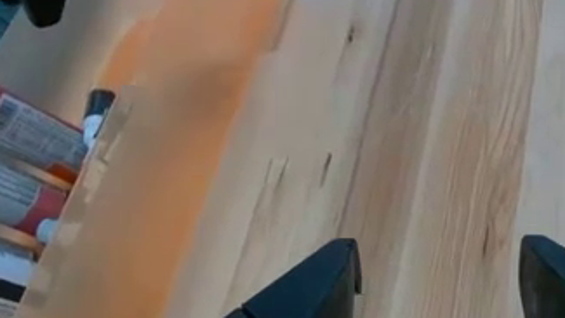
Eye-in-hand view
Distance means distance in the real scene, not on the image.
Q: What's the as-the-crow-flies distance from the spot at (x=240, y=110) to the spot at (x=282, y=205)?
A: Around 3.1 inches, point to point.
Q: how far away is the spot at (x=282, y=205) from the camera in this shot
A: Estimated at 10.5 inches.
Q: How far away does the spot at (x=214, y=30) sit from the point where this was shot?
A: About 12.4 inches from the camera.
Q: Checking: how far is the spot at (x=68, y=101) from my camera right now?
A: 18.3 inches from the camera.
